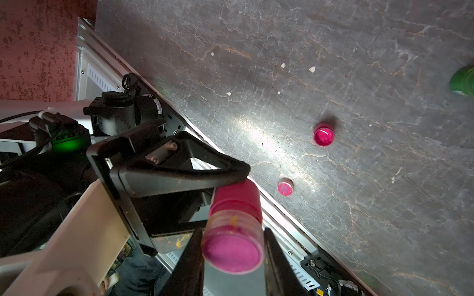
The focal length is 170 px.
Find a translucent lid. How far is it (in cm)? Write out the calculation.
Location: (233, 249)
Opposite edges: (201, 241), (263, 241)
Span in the image = 263 − 201 = 62 px
True span ≈ 3.1 cm
Depth = focal length × true span / span in the image = 170 × 3.1 / 62 = 8.5 cm
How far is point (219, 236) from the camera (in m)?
0.082
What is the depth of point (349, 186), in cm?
31.0
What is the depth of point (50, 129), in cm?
18.0
